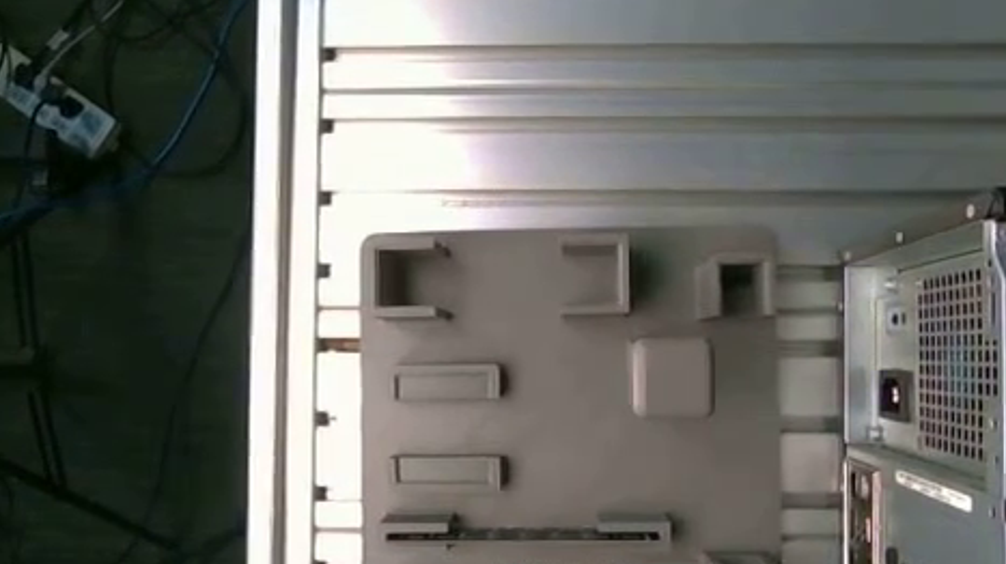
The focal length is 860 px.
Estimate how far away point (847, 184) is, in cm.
45.0
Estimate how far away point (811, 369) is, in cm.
44.7
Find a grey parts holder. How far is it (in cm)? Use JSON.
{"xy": [569, 388], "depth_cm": 44.4}
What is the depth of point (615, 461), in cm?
44.2
